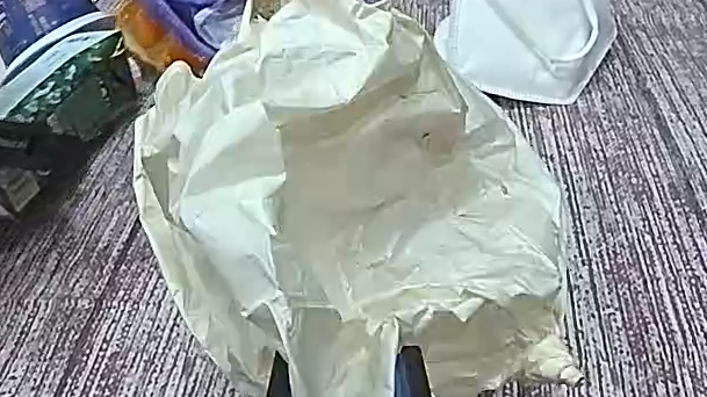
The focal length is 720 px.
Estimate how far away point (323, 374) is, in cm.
12.1
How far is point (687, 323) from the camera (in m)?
0.235
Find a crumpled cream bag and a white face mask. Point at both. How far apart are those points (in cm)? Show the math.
Crumpled cream bag: at (347, 164), depth: about 13.5 cm
White face mask: at (527, 15), depth: about 35.6 cm
Difference in the image plane: about 12.8 cm
Depth difference = 35.6 - 13.5 = 22.1 cm
Total distance = sqrt(difference in the image plane^2 + depth difference^2) = sqrt(12.8^2 + 22.1^2) = 25.5 cm
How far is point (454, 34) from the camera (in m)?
0.359
